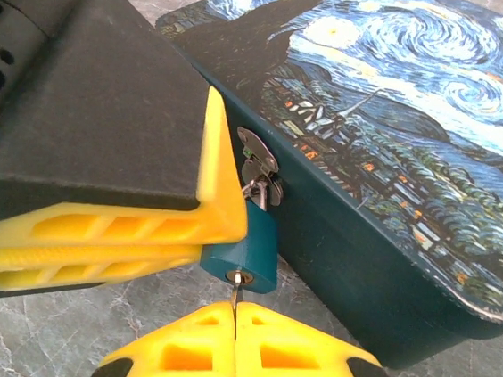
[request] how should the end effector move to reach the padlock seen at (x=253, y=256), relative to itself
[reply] 0.4 cm to the right; 1.3 cm up; 1.1 cm forward
